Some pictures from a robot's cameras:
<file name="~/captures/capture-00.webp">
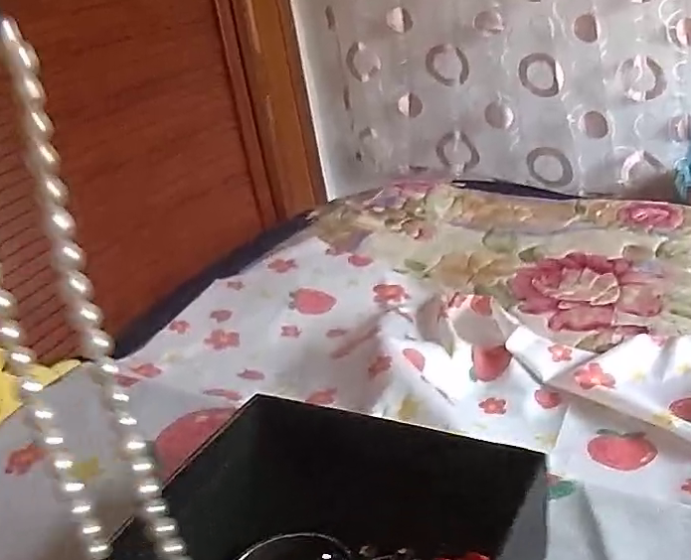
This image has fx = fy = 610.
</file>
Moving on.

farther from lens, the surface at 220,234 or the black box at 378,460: The surface at 220,234.
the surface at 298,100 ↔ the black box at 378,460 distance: 221.8 cm.
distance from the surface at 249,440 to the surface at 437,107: 200.4 cm.
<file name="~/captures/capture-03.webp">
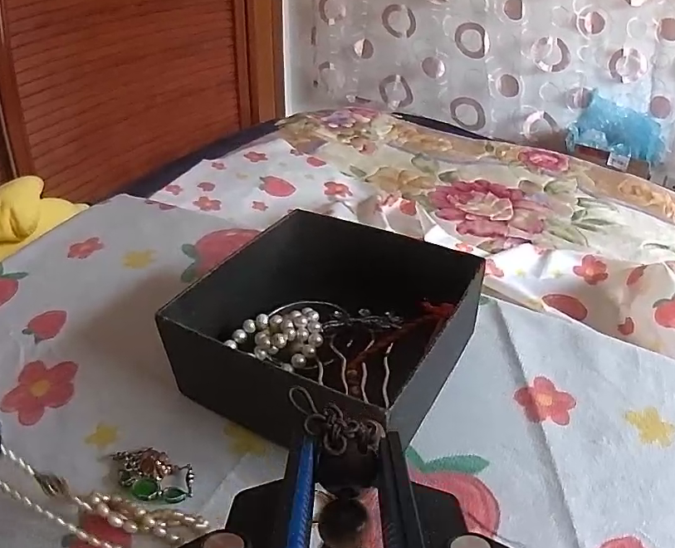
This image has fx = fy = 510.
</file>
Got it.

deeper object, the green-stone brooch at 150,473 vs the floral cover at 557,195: The floral cover.
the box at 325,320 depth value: 29.5 cm.
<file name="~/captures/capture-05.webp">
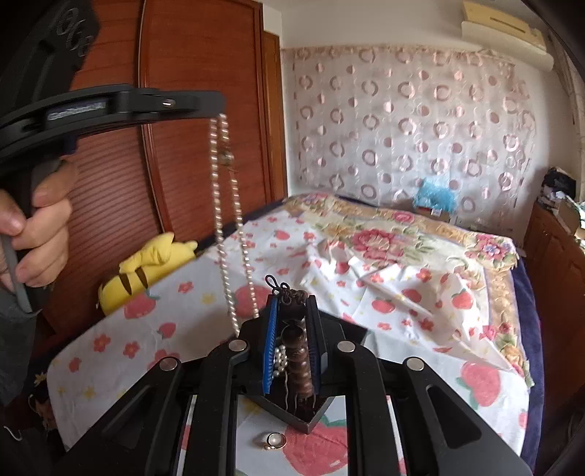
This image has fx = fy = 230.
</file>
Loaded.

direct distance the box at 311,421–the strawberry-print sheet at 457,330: 56.2 cm.
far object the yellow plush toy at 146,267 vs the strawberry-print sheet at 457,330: The yellow plush toy.
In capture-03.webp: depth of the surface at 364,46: 210.2 cm.
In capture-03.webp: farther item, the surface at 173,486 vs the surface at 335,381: The surface at 335,381.
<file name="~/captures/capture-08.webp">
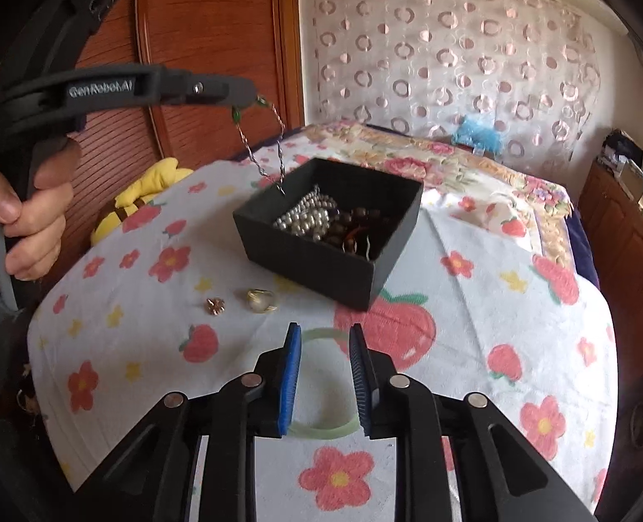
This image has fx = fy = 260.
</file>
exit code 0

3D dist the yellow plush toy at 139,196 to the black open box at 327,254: 62.9 cm.
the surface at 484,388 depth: 14.0 cm.
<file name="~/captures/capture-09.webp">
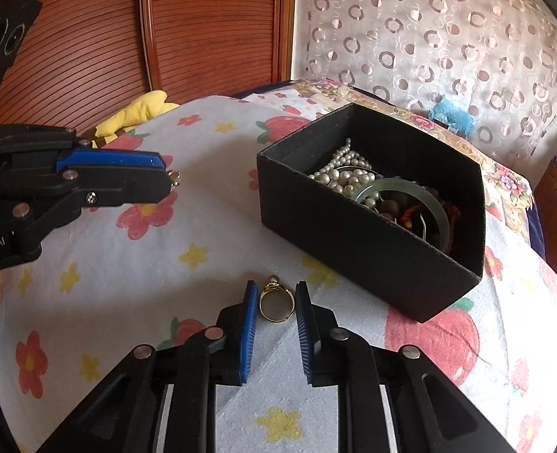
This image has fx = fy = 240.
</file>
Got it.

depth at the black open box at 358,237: 10.8 cm.
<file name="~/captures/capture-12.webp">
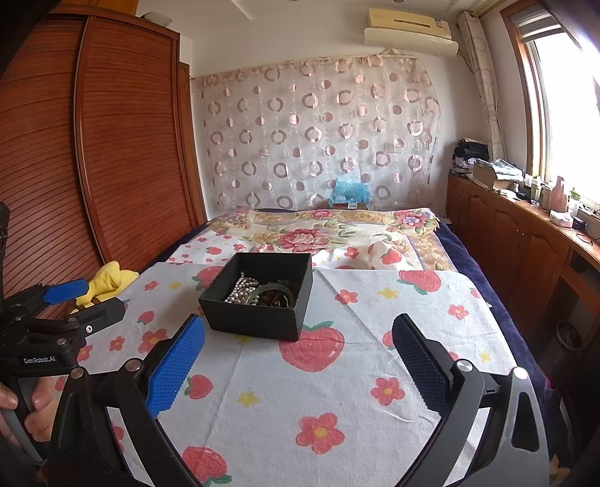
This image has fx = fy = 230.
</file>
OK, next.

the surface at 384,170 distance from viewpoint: 191.6 cm.
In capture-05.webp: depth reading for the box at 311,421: 14.9 cm.
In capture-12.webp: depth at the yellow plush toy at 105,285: 51.1 cm.
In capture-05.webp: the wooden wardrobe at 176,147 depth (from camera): 79.6 cm.
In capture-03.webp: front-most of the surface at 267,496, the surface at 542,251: The surface at 267,496.
